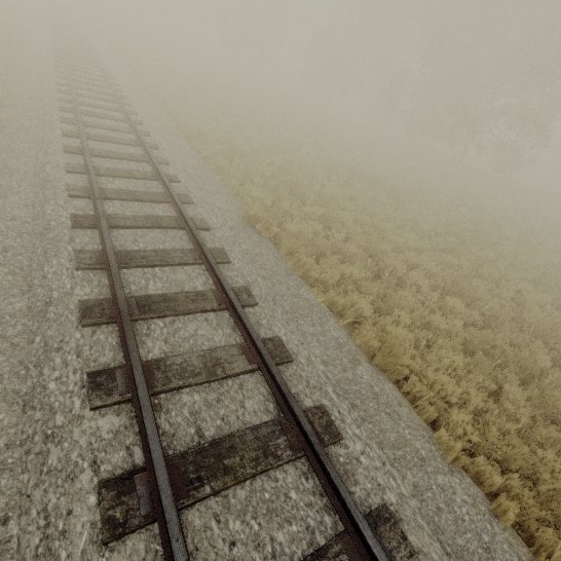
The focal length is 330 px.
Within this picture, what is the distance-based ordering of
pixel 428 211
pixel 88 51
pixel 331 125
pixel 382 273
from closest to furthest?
pixel 382 273
pixel 428 211
pixel 88 51
pixel 331 125

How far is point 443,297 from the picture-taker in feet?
29.6

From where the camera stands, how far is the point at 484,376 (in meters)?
6.17

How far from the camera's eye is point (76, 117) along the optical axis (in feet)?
33.7

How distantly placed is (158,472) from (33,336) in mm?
2442

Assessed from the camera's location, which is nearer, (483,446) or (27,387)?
(27,387)

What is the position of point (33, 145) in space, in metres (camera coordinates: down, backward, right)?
(-3.37, -8.40, -6.16)

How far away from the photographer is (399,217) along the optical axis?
12.4 metres

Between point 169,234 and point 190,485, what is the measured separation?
4.65 m

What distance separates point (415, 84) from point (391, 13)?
1297 centimetres

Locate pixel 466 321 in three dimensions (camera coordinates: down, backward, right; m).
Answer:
(1.00, -7.97, 4.59)

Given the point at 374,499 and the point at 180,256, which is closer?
the point at 374,499

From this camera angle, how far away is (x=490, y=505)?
13.1 feet

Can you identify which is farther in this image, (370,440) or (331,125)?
(331,125)

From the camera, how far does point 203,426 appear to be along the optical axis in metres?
3.55

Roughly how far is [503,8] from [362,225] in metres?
27.3

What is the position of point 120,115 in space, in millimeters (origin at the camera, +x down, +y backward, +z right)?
(-5943, -12082, -5750)

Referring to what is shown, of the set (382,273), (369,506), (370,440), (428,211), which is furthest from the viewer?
(428,211)

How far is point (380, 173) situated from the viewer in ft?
61.9

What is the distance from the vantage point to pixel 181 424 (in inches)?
138
